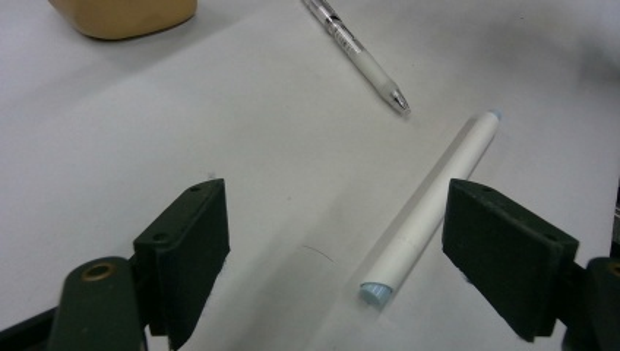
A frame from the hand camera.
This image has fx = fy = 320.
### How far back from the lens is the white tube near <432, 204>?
around 0.156 m

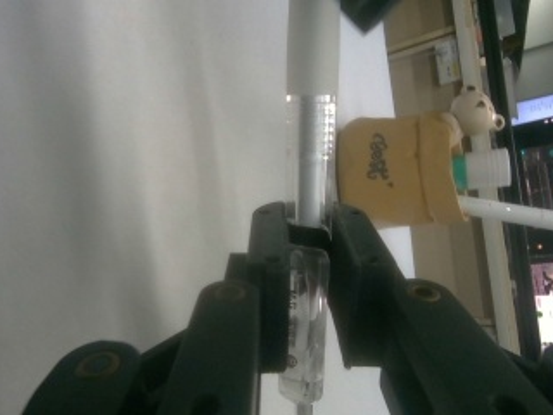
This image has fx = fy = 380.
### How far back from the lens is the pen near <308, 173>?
around 0.093 m

